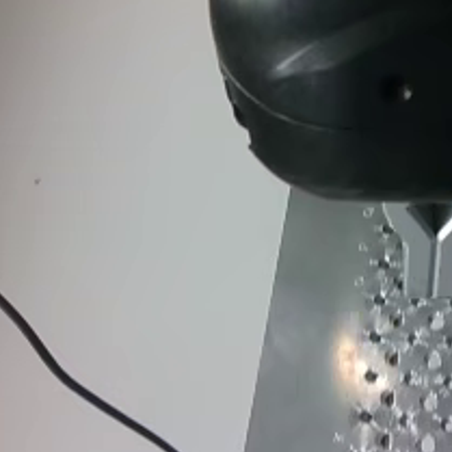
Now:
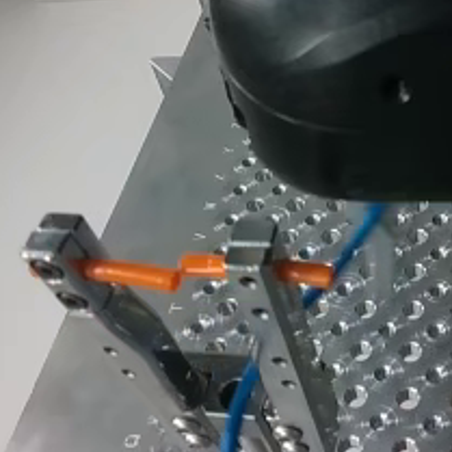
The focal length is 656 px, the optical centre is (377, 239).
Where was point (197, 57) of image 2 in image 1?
out of view
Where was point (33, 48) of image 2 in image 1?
out of view
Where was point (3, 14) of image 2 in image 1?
out of view
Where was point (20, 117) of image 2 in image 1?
out of view
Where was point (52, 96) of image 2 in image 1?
out of view
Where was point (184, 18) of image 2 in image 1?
out of view
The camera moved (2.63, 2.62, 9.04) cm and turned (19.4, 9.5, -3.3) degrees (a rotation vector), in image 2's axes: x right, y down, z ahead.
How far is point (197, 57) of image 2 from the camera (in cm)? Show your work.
In image 1: out of view, so can't triangulate
Depth ~ 40.7 cm
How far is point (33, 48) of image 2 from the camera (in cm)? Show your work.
In image 1: out of view, so can't triangulate
Depth ~ 47.1 cm
